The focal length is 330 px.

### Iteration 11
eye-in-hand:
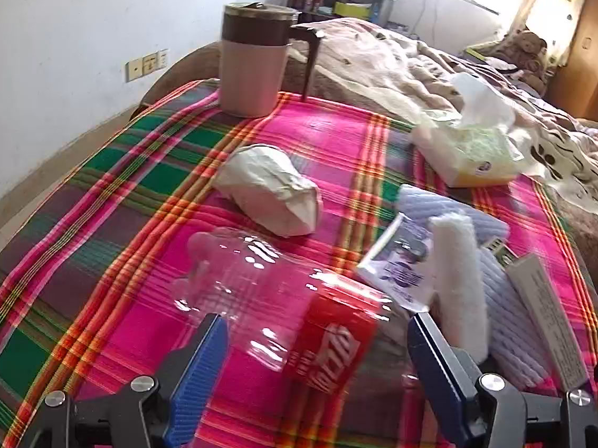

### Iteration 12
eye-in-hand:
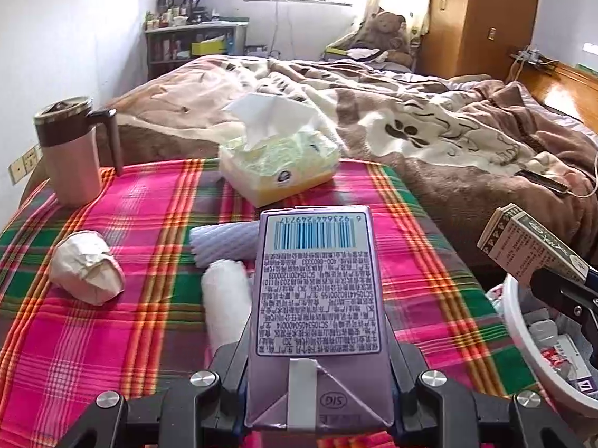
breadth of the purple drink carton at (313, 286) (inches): 1.5
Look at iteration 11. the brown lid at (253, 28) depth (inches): 11.4
